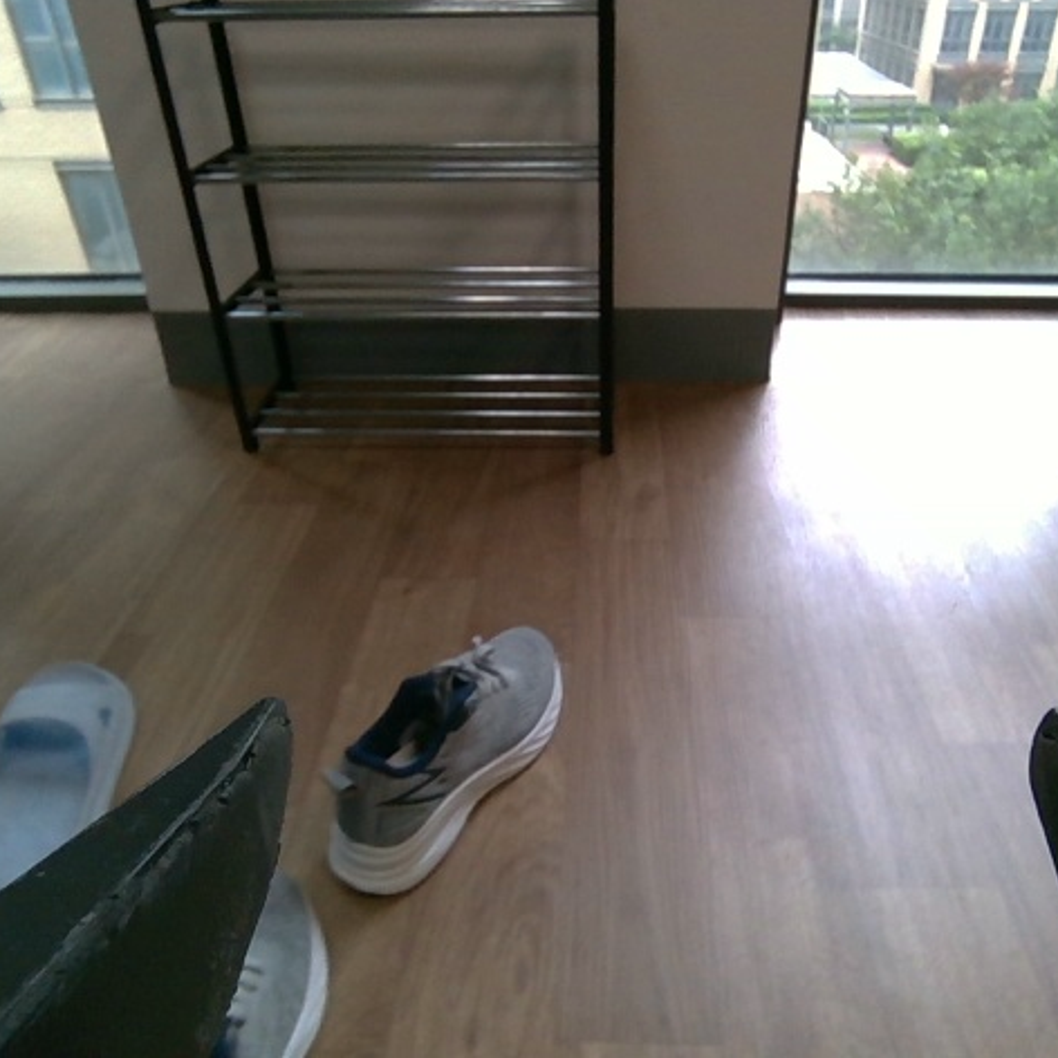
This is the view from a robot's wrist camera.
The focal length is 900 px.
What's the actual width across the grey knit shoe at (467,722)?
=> 0.097 m
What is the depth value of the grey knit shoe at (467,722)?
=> 0.646 m
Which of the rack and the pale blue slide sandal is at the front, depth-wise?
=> the pale blue slide sandal
